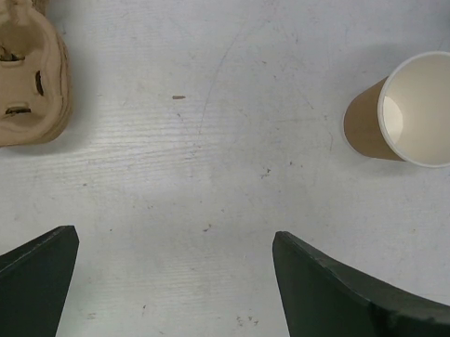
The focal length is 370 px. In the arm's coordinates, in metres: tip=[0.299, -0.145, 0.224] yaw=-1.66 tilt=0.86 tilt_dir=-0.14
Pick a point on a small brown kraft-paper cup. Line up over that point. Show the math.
Small brown kraft-paper cup: at (364, 136)
Where the gripper would land: (169, 207)
Gap right in the image ≈ 0.169 m
Gap up in the image ≈ 0.066 m
Image right, in the arm's axes = (cos(yaw), sin(yaw)) = (cos(-1.66), sin(-1.66)) = (-0.089, -0.996)
Image up, in the arm's axes = (-sin(yaw), cos(yaw)) = (0.996, -0.089)
Move = gap right · image right + gap up · image up = 0.169 · (-0.089, -0.996) + 0.066 · (0.996, -0.089) = (0.051, -0.174) m
New position = tip + move = (0.299, -0.145) + (0.051, -0.174) = (0.350, -0.319) m
Distance to move = √(0.051² + (-0.174)²) = 0.181 m
Lined up to begin with (within 0.02 m)? 0.181 ≥ 0.02, so no
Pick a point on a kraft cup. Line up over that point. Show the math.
Kraft cup: at (420, 117)
Where the gripper would land: (169, 207)
Gap right in the image ≈ 0.244 m
Gap up in the image ≈ 0.091 m
Image right, in the arm's axes = (cos(yaw), sin(yaw)) = (cos(-1.66), sin(-1.66)) = (-0.089, -0.996)
Image up, in the arm's axes = (-sin(yaw), cos(yaw)) = (0.996, -0.089)
Move = gap right · image right + gap up · image up = 0.244 · (-0.089, -0.996) + 0.091 · (0.996, -0.089) = (0.069, -0.251) m
New position = tip + move = (0.299, -0.145) + (0.069, -0.251) = (0.368, -0.396) m
Distance to move = √(0.069² + (-0.251)²) = 0.260 m
Lined up to begin with (within 0.02 m)? 0.260 ≥ 0.02, so no
